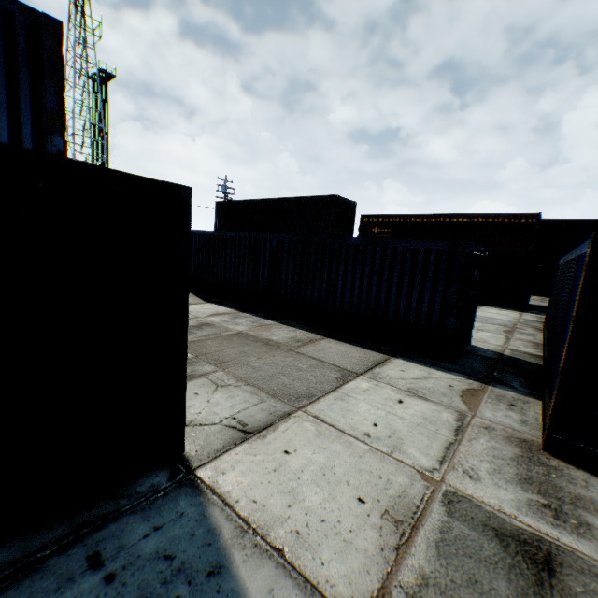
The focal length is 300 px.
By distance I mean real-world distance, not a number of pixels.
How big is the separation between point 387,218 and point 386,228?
2.69 ft

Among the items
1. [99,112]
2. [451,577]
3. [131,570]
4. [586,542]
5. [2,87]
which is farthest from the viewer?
[99,112]

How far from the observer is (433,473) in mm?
3559

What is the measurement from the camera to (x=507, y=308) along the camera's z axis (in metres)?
18.8

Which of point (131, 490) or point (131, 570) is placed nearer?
point (131, 570)

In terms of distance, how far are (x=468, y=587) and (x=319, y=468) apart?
160 cm

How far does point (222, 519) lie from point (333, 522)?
1016 millimetres

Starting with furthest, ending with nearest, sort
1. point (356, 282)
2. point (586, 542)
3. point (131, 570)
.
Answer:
point (356, 282) → point (586, 542) → point (131, 570)

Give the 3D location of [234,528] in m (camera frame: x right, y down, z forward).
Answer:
(-0.57, 2.03, 2.65)

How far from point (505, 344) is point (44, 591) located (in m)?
11.7

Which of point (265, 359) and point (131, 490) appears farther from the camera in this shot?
point (265, 359)

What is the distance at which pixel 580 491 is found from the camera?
348 centimetres

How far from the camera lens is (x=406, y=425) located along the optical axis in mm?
4535

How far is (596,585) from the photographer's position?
7.98 ft

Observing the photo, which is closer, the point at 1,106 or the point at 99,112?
the point at 1,106

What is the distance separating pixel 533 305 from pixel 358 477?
25141 millimetres

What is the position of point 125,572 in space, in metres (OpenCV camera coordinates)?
(-1.29, 2.04, 2.23)

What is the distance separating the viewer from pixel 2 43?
15.5 feet

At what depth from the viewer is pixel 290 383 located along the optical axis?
5609mm

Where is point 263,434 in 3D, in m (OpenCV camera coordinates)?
(-0.48, 1.82, 4.02)

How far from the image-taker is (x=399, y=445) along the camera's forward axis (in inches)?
159

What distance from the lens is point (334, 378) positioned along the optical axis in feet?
19.7

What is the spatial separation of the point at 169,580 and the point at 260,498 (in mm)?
973
